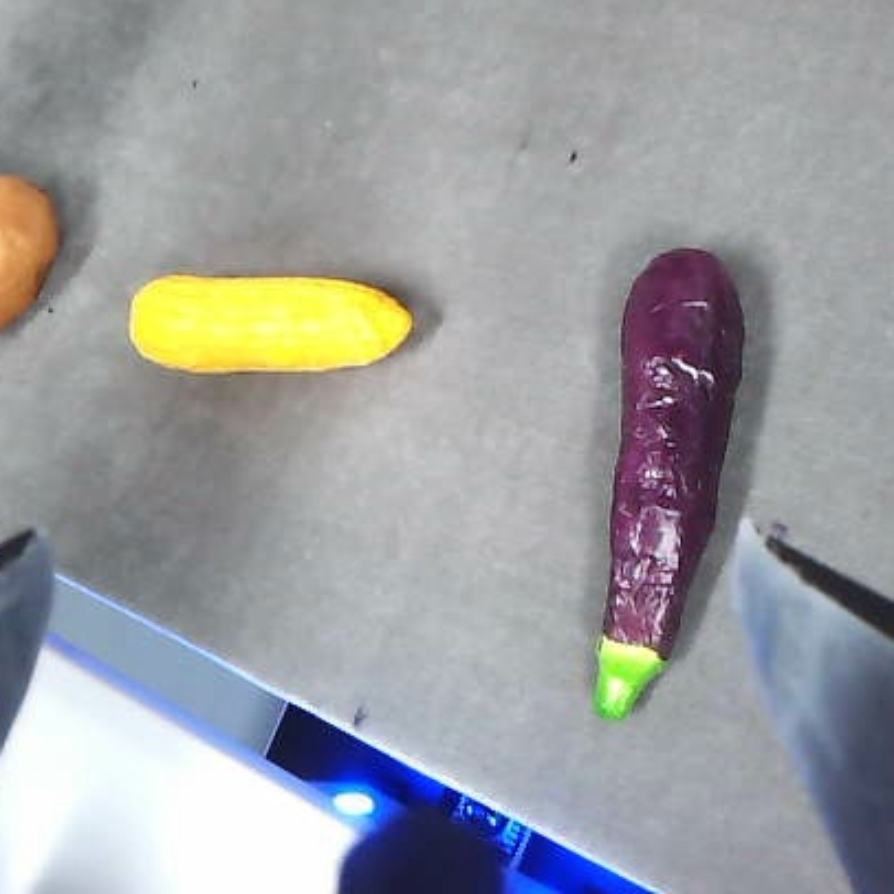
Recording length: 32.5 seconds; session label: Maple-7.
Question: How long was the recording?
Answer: The recording was 32.5 seconds long.

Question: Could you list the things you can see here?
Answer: I can see an eggplant, a yellow elongated object, part of a rounded orange-brown object, two gripper fingers, and some blue-lit equipment on a grey surface.

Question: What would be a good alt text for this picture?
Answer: A robot gripper's view of toy-like produce spread out on a grey surface beside glowing blue equipment.

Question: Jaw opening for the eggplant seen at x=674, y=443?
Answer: About 3.7 cm

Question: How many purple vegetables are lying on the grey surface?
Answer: There is one purple vegetable.

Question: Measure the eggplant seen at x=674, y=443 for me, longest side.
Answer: About 15.2 cm

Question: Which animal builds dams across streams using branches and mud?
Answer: Beavers build dams across streams using branches and mud.

